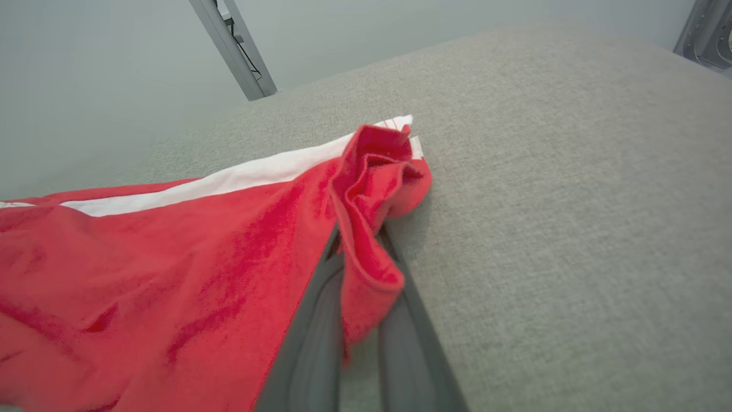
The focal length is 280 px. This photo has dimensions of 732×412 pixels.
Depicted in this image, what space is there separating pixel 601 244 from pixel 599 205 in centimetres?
2.3

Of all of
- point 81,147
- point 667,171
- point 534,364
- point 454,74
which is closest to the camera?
point 534,364

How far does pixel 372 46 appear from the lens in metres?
0.578

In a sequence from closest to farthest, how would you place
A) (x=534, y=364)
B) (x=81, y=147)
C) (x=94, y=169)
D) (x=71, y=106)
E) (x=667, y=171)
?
(x=534, y=364), (x=667, y=171), (x=94, y=169), (x=71, y=106), (x=81, y=147)

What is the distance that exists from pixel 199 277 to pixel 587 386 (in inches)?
6.27

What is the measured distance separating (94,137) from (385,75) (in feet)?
2.413

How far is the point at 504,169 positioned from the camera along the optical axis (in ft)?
0.527

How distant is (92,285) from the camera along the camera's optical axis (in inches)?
5.58

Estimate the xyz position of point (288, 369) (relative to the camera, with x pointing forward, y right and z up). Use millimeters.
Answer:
(53, -15, -32)

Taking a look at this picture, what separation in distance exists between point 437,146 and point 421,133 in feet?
0.064

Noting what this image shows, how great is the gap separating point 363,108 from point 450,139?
90 millimetres

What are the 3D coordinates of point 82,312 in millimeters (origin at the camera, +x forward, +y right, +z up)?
(136, -144, -56)

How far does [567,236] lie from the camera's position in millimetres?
127

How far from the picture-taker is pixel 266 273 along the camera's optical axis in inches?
5.18

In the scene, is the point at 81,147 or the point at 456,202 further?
the point at 81,147

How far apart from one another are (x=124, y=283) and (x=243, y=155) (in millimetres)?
127

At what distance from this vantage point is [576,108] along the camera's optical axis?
0.594 ft

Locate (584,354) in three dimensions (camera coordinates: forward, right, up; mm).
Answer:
(98, 80, -55)

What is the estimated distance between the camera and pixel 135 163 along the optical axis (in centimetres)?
29.0

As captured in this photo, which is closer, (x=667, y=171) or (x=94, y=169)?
(x=667, y=171)

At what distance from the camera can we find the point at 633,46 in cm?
22.3

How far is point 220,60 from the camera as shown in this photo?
55.8 cm

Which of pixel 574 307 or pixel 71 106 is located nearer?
pixel 574 307
